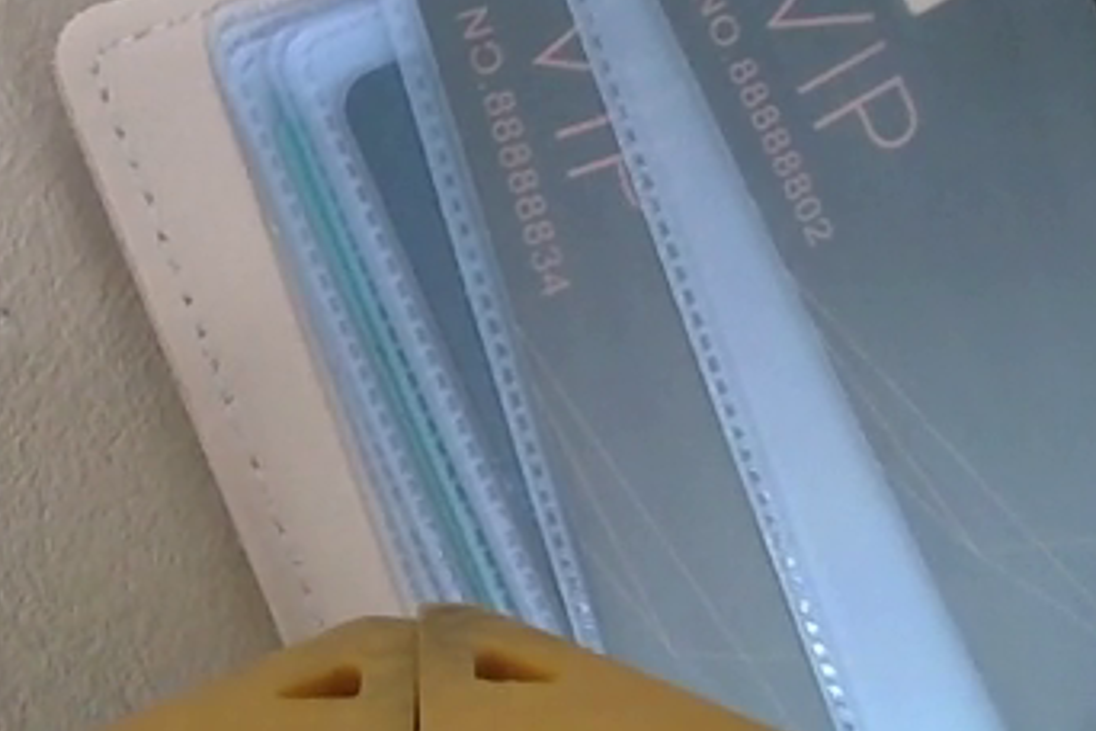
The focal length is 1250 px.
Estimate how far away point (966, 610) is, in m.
0.116
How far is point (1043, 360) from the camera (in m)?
0.118
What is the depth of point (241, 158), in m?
0.111
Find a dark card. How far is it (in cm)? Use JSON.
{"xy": [687, 594], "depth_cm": 11.0}
